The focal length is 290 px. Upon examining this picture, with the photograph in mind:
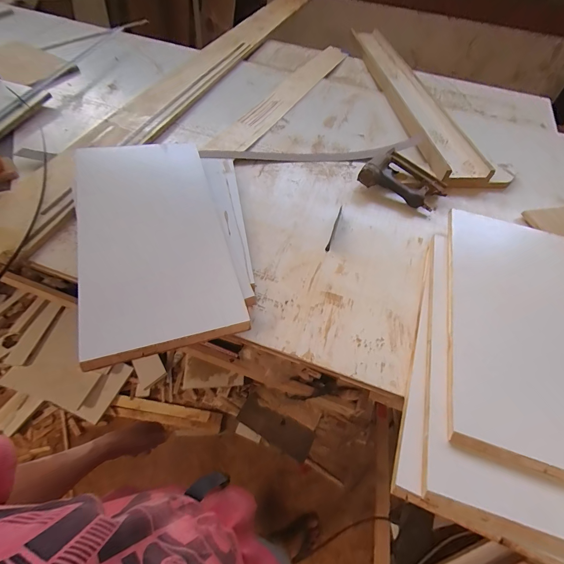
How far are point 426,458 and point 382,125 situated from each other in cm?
100.9

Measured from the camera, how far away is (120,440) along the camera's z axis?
50.9 cm

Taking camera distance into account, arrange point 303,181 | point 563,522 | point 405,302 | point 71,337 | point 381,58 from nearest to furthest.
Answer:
point 563,522 → point 405,302 → point 303,181 → point 71,337 → point 381,58

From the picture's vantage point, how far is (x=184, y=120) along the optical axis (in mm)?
1017

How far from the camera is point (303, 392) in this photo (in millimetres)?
764

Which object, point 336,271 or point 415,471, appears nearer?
point 415,471

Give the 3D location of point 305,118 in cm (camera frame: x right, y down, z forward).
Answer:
(8.5, -60.1, 106.7)

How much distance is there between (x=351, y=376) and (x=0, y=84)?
4.489 feet

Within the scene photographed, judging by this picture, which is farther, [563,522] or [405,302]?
[405,302]

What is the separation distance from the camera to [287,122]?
3.471ft

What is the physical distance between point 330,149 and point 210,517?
0.989 m

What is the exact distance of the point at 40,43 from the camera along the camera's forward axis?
1152 mm

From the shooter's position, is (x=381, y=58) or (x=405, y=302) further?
(x=381, y=58)

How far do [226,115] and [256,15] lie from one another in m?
0.999

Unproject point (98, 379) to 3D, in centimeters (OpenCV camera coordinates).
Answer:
(-74.3, 39.3, 117.7)

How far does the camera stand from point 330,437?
1.201 m

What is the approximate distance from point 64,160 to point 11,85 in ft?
1.412

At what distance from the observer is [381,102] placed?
3.689 ft

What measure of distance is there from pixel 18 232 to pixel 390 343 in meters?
0.880

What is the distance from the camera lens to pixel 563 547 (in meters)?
0.432

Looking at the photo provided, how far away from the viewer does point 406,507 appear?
1053mm

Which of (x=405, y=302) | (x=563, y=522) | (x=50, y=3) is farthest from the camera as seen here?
(x=50, y=3)

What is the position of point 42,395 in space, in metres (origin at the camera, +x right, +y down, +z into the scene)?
(-0.929, 0.440, 1.130)
